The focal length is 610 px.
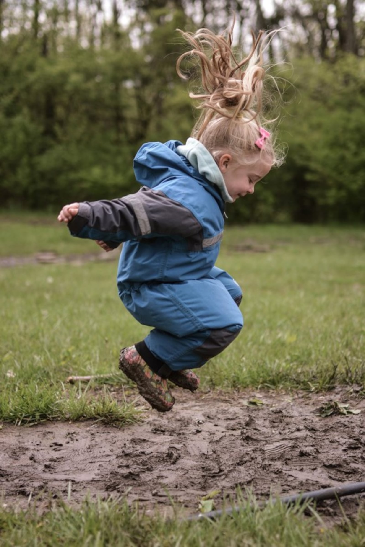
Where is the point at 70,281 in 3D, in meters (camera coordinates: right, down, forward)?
(-1.80, 0.13, 9.84)

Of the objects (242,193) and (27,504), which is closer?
(27,504)

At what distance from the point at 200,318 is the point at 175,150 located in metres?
0.85

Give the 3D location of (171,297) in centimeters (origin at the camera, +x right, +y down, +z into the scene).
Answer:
(-5, 11, 281)

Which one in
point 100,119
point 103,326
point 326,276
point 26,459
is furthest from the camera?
point 100,119

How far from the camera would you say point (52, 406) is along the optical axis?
11.2 ft

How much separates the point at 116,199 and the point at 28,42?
25.3 m

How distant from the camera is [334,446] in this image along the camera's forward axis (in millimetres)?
2904

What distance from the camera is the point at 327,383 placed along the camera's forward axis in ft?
12.7

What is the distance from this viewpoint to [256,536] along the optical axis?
203 centimetres

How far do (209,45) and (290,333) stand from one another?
295 cm

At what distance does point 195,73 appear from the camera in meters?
3.25

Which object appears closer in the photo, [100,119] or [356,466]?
[356,466]

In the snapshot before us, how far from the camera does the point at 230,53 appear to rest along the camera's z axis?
302 centimetres

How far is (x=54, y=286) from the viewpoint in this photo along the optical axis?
9219mm

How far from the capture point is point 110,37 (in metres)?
25.0

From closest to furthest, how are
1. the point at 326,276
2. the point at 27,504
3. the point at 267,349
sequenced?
the point at 27,504, the point at 267,349, the point at 326,276

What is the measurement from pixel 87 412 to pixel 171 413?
0.50 m

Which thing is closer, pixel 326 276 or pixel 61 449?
pixel 61 449

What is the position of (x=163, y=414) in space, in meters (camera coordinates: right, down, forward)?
(-0.11, 0.82, 3.55)

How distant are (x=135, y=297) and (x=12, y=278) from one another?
311 inches

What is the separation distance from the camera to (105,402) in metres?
3.38

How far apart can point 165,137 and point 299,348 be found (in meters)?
19.5
